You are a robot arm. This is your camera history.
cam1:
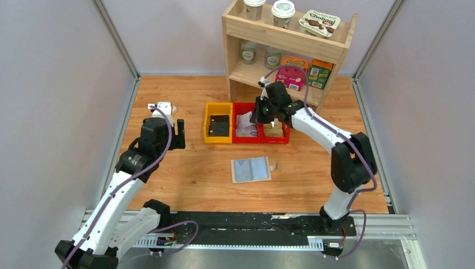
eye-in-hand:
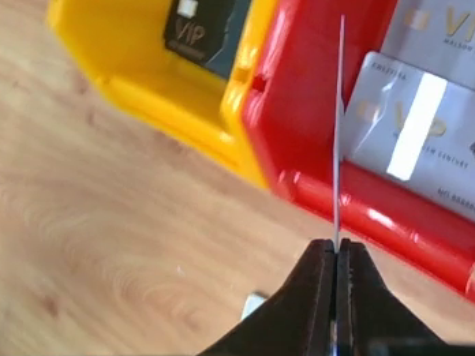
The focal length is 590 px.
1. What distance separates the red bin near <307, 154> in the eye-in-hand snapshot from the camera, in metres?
0.275 m
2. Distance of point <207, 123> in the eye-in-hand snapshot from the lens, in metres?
0.291 m
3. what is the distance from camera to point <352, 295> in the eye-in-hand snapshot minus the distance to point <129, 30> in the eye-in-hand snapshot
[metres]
-0.225 m
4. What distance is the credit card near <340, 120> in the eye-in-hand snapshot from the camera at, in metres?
0.284 m
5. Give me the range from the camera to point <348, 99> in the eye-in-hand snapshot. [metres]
0.282 m
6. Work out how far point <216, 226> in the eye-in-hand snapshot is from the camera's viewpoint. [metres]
0.349 m
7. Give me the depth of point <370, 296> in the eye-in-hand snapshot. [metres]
0.100 m
